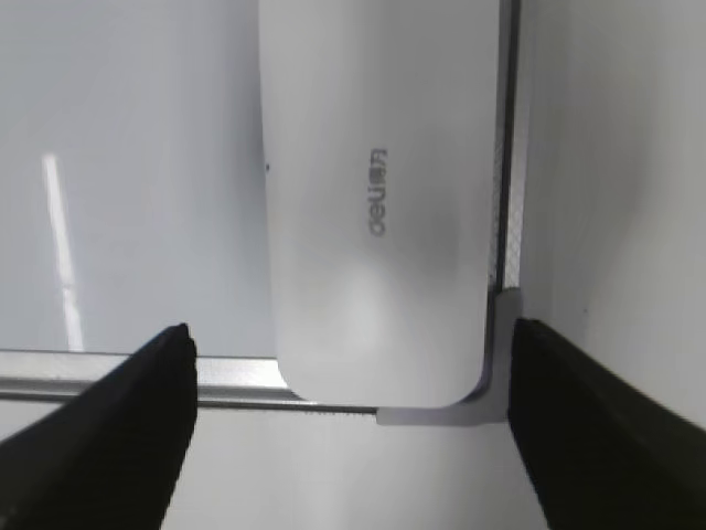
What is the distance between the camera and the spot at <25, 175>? ~162 mm
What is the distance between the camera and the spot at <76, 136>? ~159 mm
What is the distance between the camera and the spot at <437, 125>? ~130 mm
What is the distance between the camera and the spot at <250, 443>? ~171 mm
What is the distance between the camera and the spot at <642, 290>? ~152 mm
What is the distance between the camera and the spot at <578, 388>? ~91 mm
